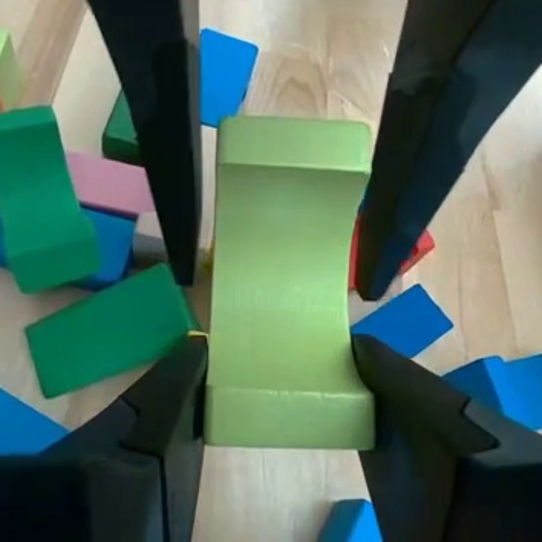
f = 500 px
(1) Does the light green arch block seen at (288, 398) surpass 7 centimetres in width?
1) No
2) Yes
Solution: 1) No
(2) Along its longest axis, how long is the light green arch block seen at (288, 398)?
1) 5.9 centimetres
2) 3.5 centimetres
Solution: 1) 5.9 centimetres
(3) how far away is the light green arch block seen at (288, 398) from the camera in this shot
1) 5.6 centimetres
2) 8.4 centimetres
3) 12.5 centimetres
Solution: 2) 8.4 centimetres
